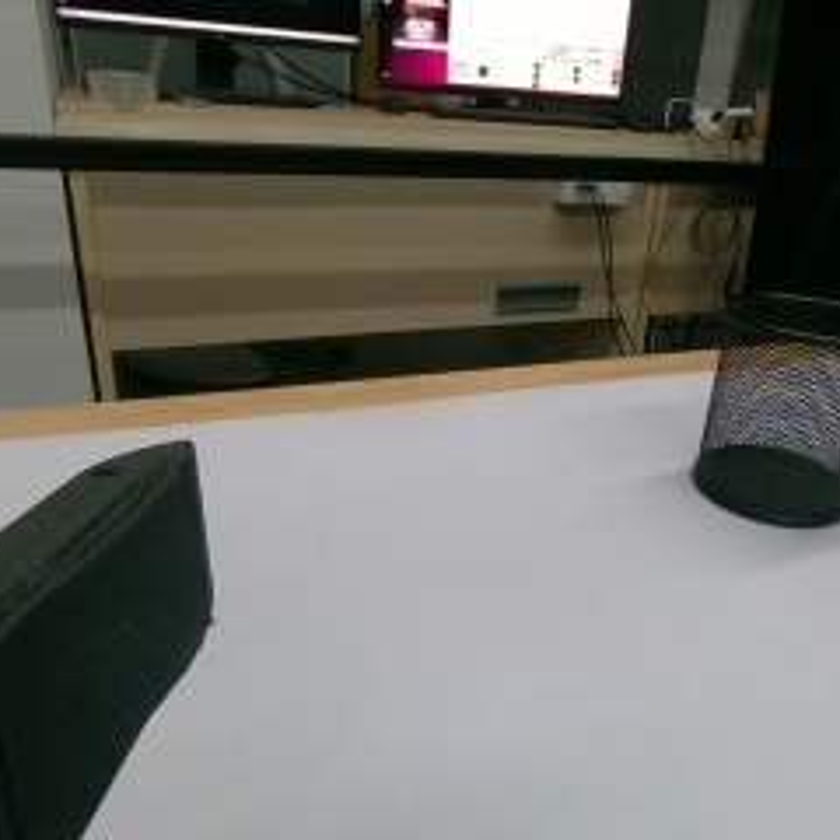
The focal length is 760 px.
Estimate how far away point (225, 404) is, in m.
0.508
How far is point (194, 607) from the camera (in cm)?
8.6
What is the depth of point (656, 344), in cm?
189.9
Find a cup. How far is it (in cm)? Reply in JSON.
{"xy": [806, 362], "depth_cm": 34.6}
